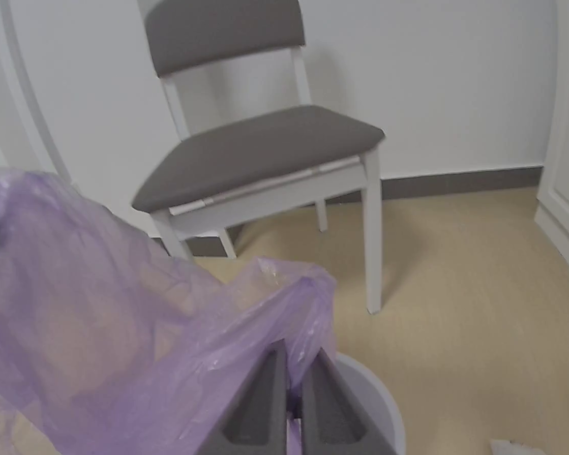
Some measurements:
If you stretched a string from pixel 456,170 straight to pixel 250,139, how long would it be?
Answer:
79 centimeters
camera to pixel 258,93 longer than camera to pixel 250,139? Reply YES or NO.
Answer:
YES
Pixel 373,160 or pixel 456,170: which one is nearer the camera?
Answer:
Pixel 373,160
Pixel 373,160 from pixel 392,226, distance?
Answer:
51 centimeters
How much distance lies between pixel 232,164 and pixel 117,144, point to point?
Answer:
63 centimeters
